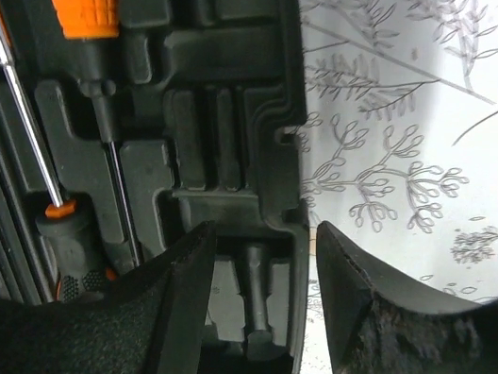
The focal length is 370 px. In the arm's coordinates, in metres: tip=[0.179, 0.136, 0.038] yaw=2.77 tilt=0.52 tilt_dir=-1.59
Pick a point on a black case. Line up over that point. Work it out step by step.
Black case: at (207, 48)
Going straight down, the gripper lands at: (265, 226)
Offset right in the picture ≈ -0.027 m
Offset up in the picture ≈ 0.068 m
Picture right, in the arm's axes = (cos(yaw), sin(yaw)) = (cos(2.77), sin(2.77)) = (-0.932, 0.363)
Picture up, in the arm's axes = (-sin(yaw), cos(yaw)) = (-0.363, -0.932)
Move = offset right × picture right + offset up × picture up = -0.027 × (-0.932, 0.363) + 0.068 × (-0.363, -0.932) = (0.000, -0.073) m
New position = tip + move = (0.179, 0.136) + (0.000, -0.073) = (0.179, 0.063) m
Distance to move = √(0.000² + (-0.073)²) = 0.073 m
Lined up already (within 0.02 m)? 0.073 ≥ 0.02, so no
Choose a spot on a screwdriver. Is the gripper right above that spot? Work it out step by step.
Screwdriver: at (67, 225)
Going straight down, the gripper lands at: (265, 226)
Offset right in the picture ≈ -0.099 m
Offset up in the picture ≈ -0.012 m
Picture right, in the arm's axes = (cos(yaw), sin(yaw)) = (cos(2.77), sin(2.77)) = (-0.932, 0.363)
Picture up, in the arm's axes = (-sin(yaw), cos(yaw)) = (-0.363, -0.932)
Move = offset right × picture right + offset up × picture up = -0.099 × (-0.932, 0.363) + (-0.012) × (-0.363, -0.932) = (0.097, -0.025) m
New position = tip + move = (0.179, 0.136) + (0.097, -0.025) = (0.276, 0.111) m
Distance to move = √(0.097² + (-0.025)²) = 0.100 m
Lined up (within 0.02 m)? 0.100 ≥ 0.02, so no
